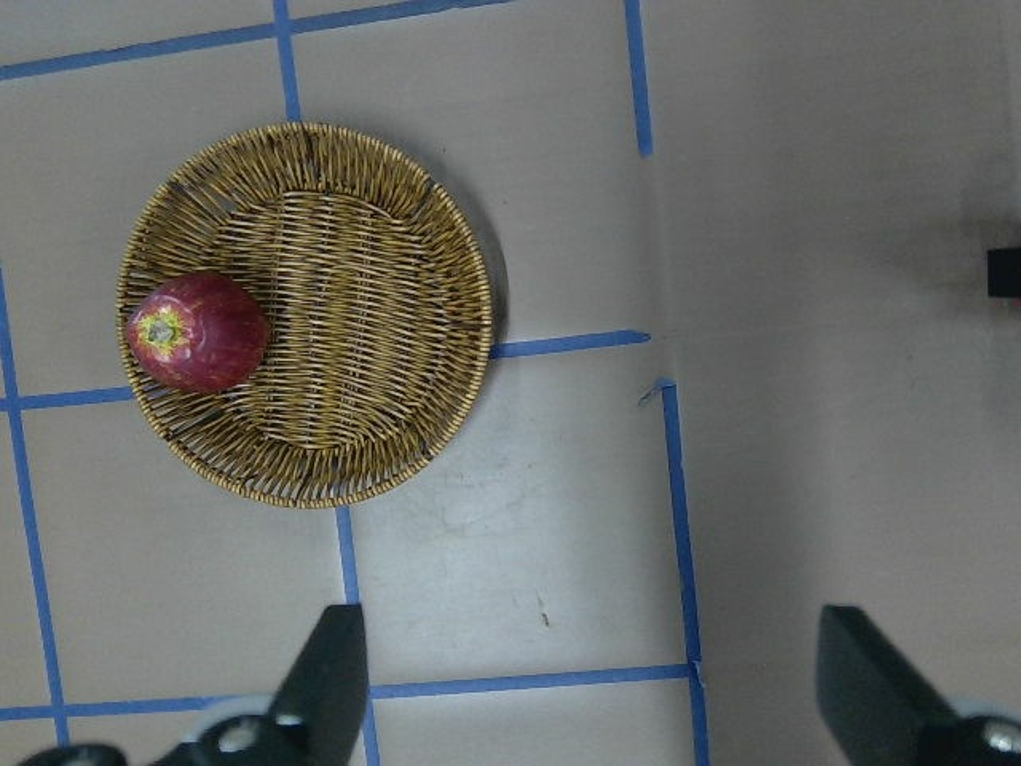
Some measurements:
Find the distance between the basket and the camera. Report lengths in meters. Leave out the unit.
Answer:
0.513
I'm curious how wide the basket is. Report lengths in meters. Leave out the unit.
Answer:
0.253
